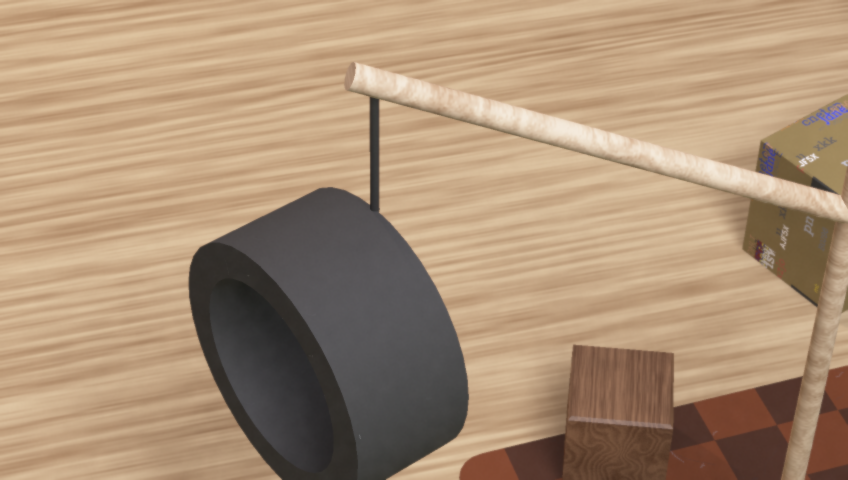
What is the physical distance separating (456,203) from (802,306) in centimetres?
19.7

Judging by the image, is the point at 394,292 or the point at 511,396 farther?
the point at 511,396

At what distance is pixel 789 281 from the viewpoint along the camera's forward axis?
1039 millimetres

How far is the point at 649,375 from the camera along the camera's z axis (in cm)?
92.4

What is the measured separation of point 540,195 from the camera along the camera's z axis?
1093 millimetres

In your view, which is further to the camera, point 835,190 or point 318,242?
point 835,190

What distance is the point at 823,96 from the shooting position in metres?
1.16

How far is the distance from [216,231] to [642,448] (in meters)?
0.28

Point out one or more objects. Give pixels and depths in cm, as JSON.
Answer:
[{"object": "block", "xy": [618, 414], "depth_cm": 90.6}]

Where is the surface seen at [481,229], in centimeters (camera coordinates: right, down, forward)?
(3.1, -0.6, 107.1)

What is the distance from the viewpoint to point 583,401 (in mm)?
912

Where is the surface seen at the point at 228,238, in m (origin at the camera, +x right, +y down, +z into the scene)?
(-0.067, -0.001, 0.677)

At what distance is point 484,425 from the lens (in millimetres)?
966

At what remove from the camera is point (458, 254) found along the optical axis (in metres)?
1.06

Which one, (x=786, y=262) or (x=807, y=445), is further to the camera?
(x=786, y=262)

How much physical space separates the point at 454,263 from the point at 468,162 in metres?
0.08

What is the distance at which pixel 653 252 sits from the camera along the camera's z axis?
3.477 feet

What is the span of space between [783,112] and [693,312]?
18.1cm
